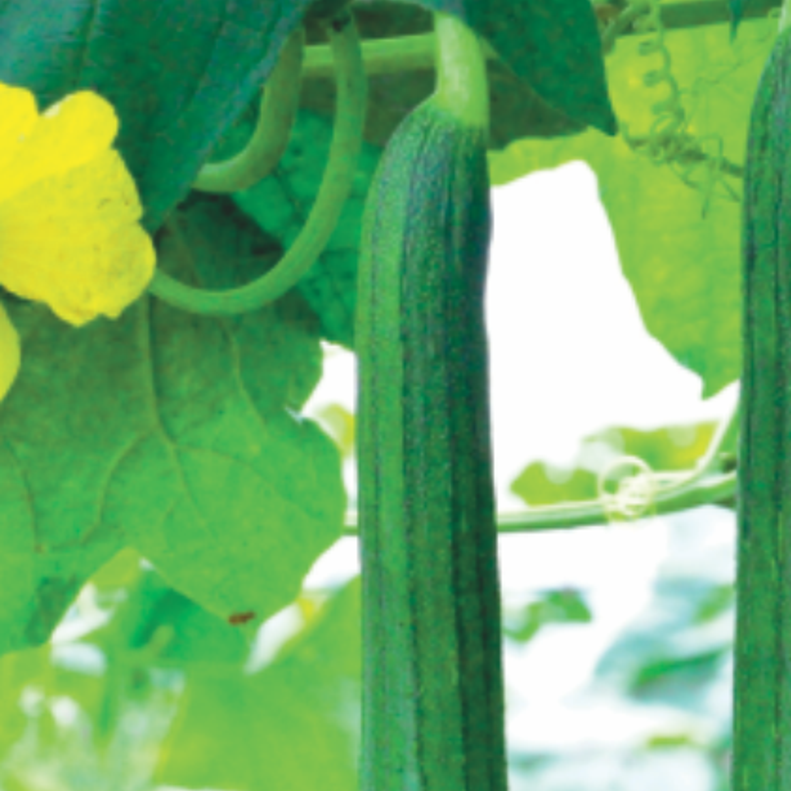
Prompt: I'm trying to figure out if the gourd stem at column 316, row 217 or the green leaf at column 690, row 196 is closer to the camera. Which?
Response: gourd stem

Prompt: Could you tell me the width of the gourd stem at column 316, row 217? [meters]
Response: 0.008

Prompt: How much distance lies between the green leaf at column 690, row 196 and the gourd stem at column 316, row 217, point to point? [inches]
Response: 6.7

